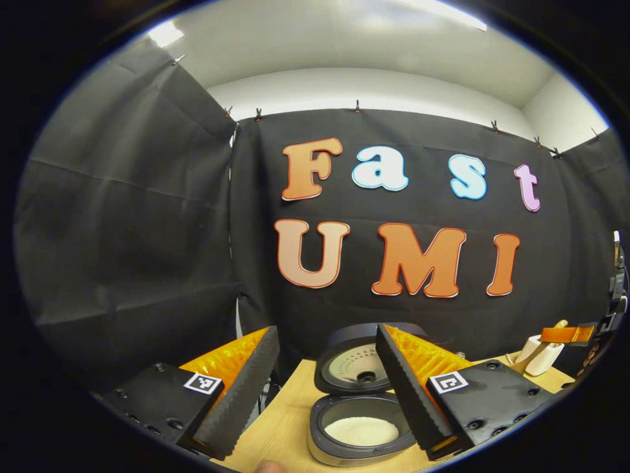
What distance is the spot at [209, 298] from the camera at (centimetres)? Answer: 72.9 cm.
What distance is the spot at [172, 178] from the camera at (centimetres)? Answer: 60.1 cm.
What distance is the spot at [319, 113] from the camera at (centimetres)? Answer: 90.9 cm.
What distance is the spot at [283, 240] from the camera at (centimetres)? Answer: 89.9 cm.
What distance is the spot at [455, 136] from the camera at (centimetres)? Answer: 72.2 cm.
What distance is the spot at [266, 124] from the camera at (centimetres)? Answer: 97.9 cm.
